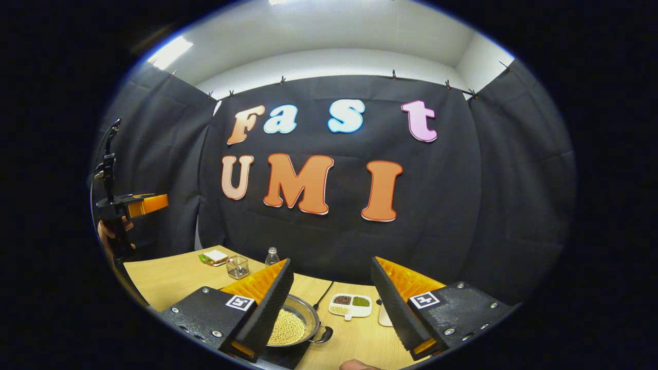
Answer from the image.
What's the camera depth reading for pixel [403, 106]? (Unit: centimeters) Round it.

56 cm

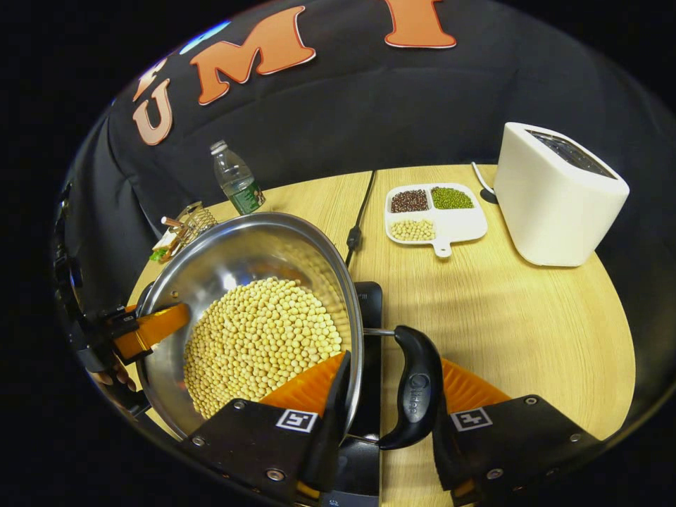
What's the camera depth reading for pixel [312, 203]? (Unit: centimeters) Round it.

44 cm

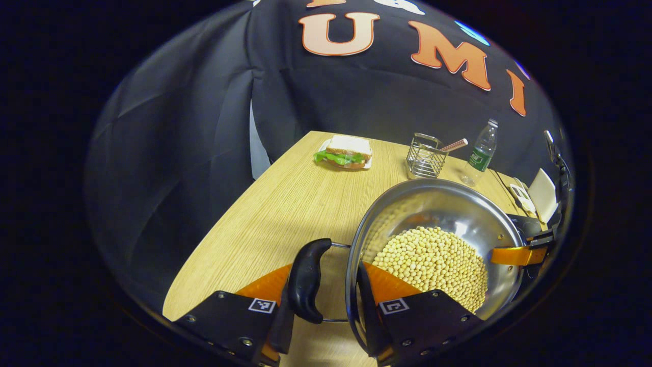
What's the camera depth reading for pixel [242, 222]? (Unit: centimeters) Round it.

21 cm

